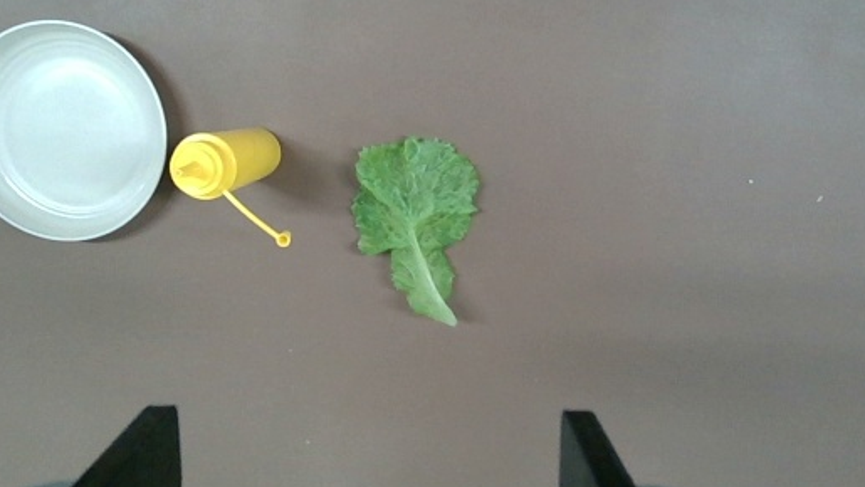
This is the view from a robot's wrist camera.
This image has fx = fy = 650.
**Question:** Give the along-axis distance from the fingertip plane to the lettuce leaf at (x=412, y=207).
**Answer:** 42.5 cm

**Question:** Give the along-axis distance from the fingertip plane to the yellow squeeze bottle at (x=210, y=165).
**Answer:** 30.7 cm

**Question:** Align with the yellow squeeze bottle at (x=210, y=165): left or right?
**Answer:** Left

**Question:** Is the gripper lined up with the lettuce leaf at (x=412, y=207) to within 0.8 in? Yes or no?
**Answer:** Yes

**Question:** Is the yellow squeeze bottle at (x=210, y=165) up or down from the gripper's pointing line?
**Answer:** Up

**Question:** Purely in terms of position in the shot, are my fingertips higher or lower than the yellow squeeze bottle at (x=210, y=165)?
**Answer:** Lower

